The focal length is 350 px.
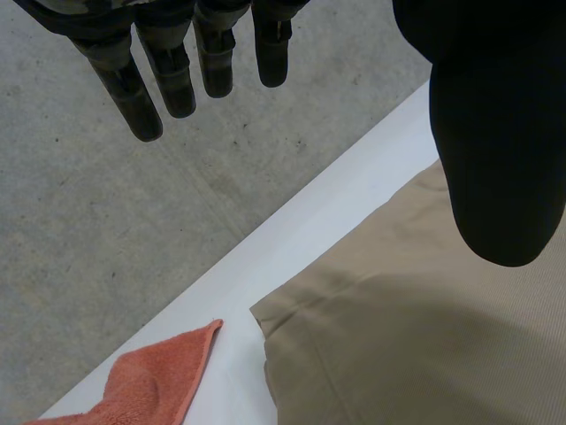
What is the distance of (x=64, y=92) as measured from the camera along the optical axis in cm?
53.8

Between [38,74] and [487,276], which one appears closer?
[487,276]

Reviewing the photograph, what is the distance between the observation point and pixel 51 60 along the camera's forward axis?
53.1 cm

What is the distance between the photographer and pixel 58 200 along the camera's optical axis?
0.537 metres

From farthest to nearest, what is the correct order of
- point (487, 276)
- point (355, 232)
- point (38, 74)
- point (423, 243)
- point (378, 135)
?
1. point (378, 135)
2. point (38, 74)
3. point (355, 232)
4. point (423, 243)
5. point (487, 276)

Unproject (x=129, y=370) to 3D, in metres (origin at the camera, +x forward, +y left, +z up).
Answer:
(0.347, 0.155, -0.156)

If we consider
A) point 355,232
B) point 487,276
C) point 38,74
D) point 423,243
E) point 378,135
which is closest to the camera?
point 487,276

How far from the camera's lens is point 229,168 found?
65.0cm

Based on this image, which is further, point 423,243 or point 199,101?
point 199,101

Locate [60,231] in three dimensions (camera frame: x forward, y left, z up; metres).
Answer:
(0.539, 0.349, -0.025)

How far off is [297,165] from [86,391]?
51.9 cm

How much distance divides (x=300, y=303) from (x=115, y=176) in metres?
0.416

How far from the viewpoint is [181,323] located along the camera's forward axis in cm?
48.0

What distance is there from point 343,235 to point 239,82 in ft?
1.340

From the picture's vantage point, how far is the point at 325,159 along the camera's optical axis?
0.734 metres

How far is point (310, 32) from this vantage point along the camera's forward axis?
0.716 m

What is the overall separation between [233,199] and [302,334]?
41.2cm

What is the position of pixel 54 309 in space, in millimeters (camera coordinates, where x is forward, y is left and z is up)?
(537, 358, -147)

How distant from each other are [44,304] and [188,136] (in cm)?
35.3

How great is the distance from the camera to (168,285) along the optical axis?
1.990 ft

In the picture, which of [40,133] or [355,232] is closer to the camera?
[355,232]

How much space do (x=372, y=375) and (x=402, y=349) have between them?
0.025 m

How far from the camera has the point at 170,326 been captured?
504 millimetres
